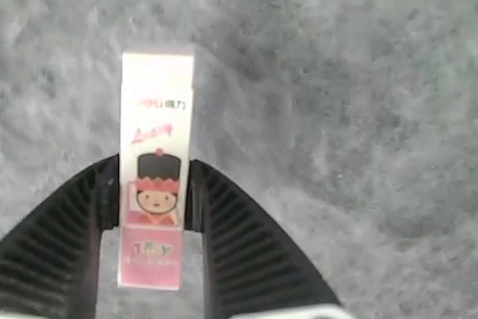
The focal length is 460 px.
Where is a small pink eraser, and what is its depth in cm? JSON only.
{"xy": [157, 79], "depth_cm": 11.1}
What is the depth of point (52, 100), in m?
0.167
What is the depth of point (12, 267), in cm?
8.7
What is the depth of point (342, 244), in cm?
18.3
